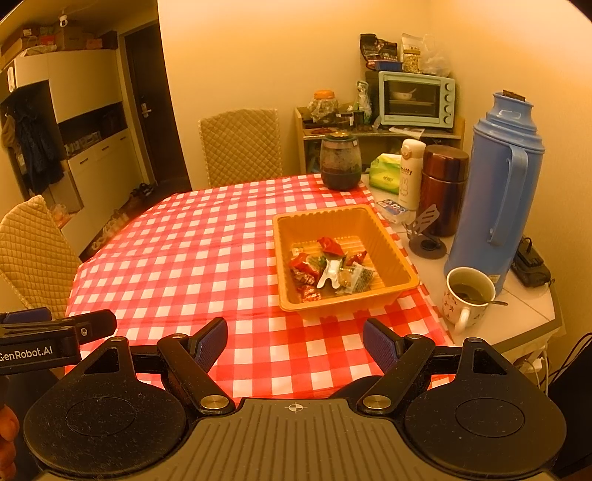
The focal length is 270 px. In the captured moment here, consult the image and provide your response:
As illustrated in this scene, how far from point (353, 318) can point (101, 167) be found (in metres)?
2.89

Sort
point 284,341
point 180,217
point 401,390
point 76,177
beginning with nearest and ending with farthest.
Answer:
point 401,390 < point 284,341 < point 180,217 < point 76,177

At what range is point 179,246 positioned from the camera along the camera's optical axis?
64.9cm

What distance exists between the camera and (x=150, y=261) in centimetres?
61.4

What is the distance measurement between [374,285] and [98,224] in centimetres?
270.2

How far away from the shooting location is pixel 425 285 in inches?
18.76

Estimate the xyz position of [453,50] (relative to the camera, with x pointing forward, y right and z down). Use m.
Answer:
(0.988, 0.853, -1.097)

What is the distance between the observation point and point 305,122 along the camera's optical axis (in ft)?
4.47

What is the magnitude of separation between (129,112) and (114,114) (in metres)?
0.21

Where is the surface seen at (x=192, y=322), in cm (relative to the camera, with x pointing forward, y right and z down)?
(45.2, -17.9, 11.8)

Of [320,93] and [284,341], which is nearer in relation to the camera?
[284,341]

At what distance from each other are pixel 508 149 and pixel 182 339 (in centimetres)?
41.5

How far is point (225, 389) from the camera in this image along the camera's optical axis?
0.35 metres

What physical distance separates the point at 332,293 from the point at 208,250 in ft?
1.03

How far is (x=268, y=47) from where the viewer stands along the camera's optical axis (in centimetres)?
125.5

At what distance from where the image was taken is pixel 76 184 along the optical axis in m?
1.85

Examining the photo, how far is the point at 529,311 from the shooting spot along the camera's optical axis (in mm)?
376

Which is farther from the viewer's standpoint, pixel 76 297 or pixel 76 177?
pixel 76 177

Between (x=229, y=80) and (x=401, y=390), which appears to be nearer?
(x=401, y=390)

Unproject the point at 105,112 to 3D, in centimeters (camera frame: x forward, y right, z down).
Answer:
(228.7, -214.1, -162.0)

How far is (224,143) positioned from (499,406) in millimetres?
1522

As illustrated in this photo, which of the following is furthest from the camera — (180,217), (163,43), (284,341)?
(163,43)

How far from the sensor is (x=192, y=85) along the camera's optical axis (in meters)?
1.35
